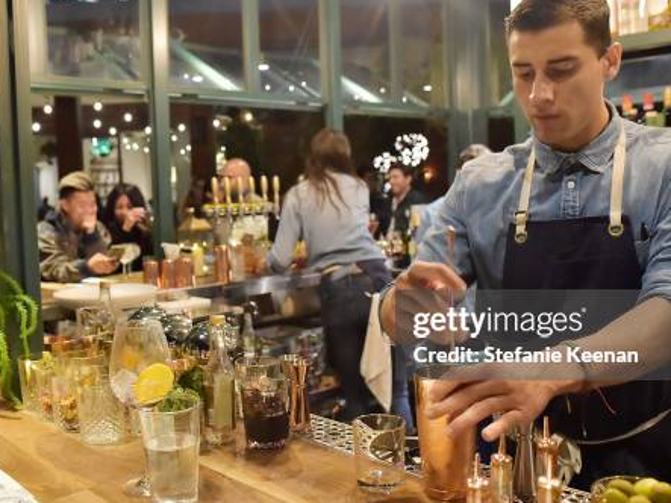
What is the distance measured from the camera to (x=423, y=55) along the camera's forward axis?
714cm

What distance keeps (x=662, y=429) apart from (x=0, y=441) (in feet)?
4.52

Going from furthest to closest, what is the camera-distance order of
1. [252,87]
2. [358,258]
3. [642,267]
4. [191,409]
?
[252,87] → [358,258] → [642,267] → [191,409]

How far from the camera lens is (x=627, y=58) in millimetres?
3132

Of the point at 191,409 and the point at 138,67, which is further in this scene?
the point at 138,67

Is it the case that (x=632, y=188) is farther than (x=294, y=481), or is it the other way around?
(x=632, y=188)

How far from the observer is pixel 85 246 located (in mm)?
4440

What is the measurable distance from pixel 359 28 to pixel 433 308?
5.53 meters

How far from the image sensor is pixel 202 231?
4.79m

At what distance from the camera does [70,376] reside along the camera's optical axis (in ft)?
5.36

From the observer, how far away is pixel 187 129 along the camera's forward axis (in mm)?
5254

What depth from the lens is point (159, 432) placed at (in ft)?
3.98

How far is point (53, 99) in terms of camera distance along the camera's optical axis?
503 centimetres

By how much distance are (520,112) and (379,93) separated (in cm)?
364

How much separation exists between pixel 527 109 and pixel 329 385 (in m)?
2.95

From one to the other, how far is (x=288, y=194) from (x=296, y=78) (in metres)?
1.88

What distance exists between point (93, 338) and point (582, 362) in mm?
1107

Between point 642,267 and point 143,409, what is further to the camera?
point 642,267

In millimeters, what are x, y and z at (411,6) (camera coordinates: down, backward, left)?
(-2334, -7133, -721)

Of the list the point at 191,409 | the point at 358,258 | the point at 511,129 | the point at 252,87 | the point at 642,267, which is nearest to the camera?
the point at 191,409

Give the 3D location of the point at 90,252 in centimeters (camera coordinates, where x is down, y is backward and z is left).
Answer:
(0, -445, 147)

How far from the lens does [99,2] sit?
4.70 meters

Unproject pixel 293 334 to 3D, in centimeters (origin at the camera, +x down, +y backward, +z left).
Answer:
(48, -443, 25)
